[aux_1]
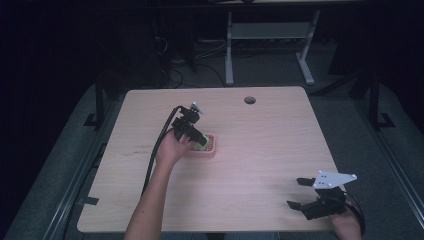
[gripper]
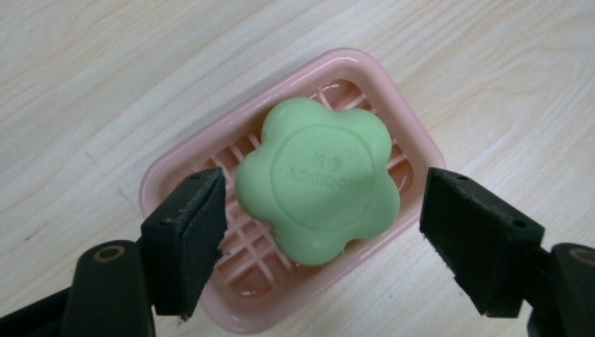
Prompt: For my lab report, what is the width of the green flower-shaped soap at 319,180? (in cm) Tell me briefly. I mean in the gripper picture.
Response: Somewhere near 6.0 cm.

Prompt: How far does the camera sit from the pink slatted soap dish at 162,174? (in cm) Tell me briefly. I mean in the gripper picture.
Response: It's about 13.3 cm away.

